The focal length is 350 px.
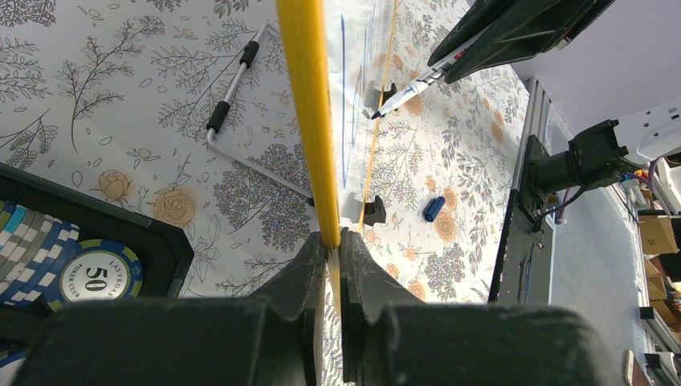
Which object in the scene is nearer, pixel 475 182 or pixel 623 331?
pixel 475 182

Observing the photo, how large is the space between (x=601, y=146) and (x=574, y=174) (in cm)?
5.8

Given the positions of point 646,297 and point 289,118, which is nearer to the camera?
point 289,118

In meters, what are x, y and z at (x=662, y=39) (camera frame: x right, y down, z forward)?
(0.625, -0.305, 0.667)

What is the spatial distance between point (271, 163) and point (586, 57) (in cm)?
77.9

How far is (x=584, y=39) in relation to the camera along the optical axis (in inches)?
28.08

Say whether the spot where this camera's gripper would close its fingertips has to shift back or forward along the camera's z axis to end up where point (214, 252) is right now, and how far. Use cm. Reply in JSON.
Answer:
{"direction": "forward", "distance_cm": 10.1}

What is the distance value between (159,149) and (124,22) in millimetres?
104

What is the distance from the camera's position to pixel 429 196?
1.400 ft

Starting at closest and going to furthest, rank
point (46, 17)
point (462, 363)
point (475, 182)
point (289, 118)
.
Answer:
1. point (462, 363)
2. point (46, 17)
3. point (289, 118)
4. point (475, 182)

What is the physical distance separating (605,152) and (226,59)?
53.7cm

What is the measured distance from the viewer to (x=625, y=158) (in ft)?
1.60

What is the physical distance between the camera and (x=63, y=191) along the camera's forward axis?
164mm

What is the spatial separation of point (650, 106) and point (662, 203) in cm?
75.6

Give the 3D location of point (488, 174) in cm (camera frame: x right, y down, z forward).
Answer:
(22.8, -3.4, 53.5)

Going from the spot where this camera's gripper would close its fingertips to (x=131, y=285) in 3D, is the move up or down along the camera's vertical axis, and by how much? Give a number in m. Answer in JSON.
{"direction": "down", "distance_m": 0.026}

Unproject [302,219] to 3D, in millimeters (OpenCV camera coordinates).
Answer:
(-35, 20, 304)

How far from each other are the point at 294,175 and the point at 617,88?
818 mm

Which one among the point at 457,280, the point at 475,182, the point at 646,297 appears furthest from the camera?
the point at 646,297

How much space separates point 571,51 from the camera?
73.9cm

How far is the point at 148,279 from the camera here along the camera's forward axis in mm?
180

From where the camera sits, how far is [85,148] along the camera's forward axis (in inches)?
8.65

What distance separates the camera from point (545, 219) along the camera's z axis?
609 mm

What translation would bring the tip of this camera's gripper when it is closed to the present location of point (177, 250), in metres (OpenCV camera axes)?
(-0.088, 0.011, 0.038)

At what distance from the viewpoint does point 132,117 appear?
0.796ft

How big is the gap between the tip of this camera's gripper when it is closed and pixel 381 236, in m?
0.21
